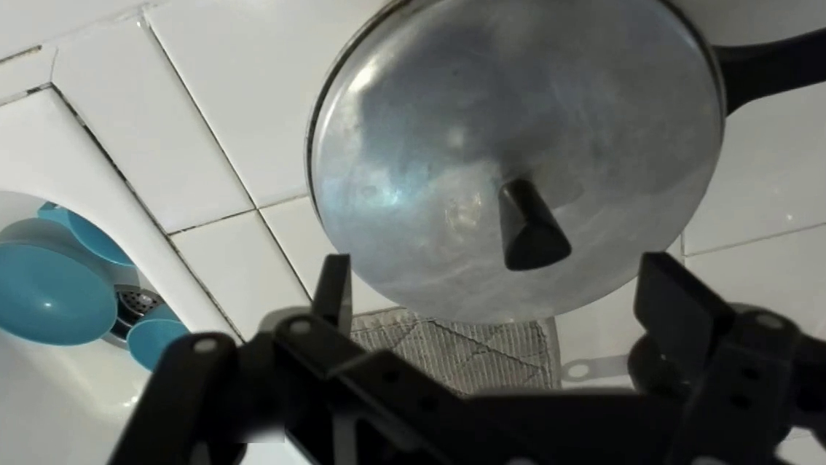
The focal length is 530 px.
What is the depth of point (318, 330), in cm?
11.3
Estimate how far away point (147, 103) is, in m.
0.26
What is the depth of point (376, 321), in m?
0.33
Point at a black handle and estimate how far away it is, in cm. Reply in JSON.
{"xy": [537, 247], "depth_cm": 17.2}
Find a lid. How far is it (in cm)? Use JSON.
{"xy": [518, 128], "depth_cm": 18.7}
